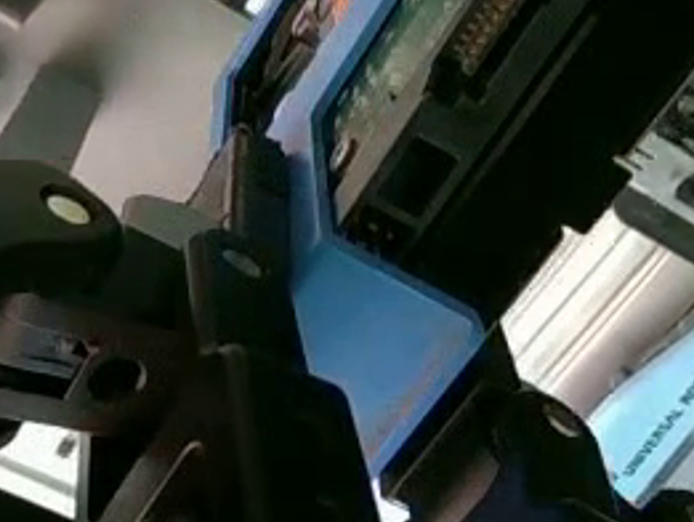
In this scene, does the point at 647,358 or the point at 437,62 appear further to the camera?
the point at 647,358

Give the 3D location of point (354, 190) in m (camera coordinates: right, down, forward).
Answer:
(0.001, -0.009, 0.135)

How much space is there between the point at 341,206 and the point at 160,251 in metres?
0.029

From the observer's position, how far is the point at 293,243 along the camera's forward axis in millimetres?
134

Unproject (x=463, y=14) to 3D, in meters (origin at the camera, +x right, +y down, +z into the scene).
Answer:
(0.014, -0.029, 0.128)

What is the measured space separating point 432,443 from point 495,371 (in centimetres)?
1.2

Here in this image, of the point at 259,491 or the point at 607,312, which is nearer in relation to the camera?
the point at 259,491

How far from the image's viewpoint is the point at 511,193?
0.432ft

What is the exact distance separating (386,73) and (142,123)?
1.117 ft

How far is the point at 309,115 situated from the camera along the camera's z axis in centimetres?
15.9

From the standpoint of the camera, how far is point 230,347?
0.312 ft

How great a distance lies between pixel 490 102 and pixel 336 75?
37 mm

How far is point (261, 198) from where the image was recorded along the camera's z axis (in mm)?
141

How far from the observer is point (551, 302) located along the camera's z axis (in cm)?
53.5

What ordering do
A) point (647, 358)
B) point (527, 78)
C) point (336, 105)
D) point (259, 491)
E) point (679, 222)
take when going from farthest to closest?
point (647, 358) > point (679, 222) > point (336, 105) > point (527, 78) > point (259, 491)

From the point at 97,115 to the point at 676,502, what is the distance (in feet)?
1.267

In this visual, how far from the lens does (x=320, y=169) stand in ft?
0.482

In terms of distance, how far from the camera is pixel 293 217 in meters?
0.140

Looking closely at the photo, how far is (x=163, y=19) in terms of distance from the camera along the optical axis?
0.451m

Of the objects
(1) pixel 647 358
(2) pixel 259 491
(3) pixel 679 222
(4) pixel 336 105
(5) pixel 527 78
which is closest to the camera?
(2) pixel 259 491

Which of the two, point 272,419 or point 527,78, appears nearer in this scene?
point 272,419

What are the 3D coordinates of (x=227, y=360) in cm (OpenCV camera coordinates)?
(-1.1, 0.9, 9.3)

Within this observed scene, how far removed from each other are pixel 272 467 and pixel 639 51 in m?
0.070
